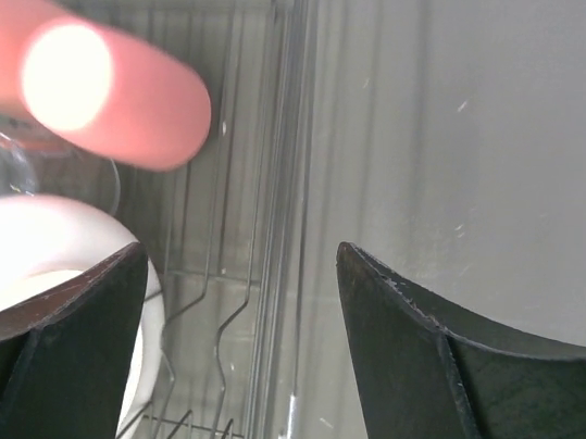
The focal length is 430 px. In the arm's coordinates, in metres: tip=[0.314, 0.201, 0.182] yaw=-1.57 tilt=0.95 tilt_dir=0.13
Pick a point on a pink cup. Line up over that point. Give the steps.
Pink cup: at (103, 88)
Where the gripper would land: (284, 238)
Gap right in the image ≈ -0.072 m
Gap up in the image ≈ 0.072 m
Image right, in the arm's axes = (cos(yaw), sin(yaw)) = (cos(-1.57), sin(-1.57)) = (0.001, -1.000)
Image up, in the arm's axes = (-sin(yaw), cos(yaw)) = (1.000, 0.001)
Move = gap right × image right + gap up × image up = -0.072 × (0.001, -1.000) + 0.072 × (1.000, 0.001) = (0.072, 0.072) m
Target = tip + move = (0.314, 0.201) + (0.072, 0.072) = (0.386, 0.273) m
Length of the move = √(0.072² + 0.072²) = 0.102 m
Lined up already (within 0.02 m)? 0.102 ≥ 0.02, so no
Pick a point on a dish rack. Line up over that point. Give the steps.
Dish rack: at (228, 9)
Where the gripper would land: (284, 238)
Gap right in the image ≈ -0.042 m
Gap up in the image ≈ 0.172 m
Image right, in the arm's axes = (cos(yaw), sin(yaw)) = (cos(-1.57), sin(-1.57)) = (0.001, -1.000)
Image up, in the arm's axes = (-sin(yaw), cos(yaw)) = (1.000, 0.001)
Move = gap right × image right + gap up × image up = -0.042 × (0.001, -1.000) + 0.172 × (1.000, 0.001) = (0.172, 0.042) m
Target = tip + move = (0.314, 0.201) + (0.172, 0.042) = (0.486, 0.243) m
Length of the move = √(0.172² + 0.042²) = 0.177 m
Lined up already (within 0.02 m)? 0.177 ≥ 0.02, so no
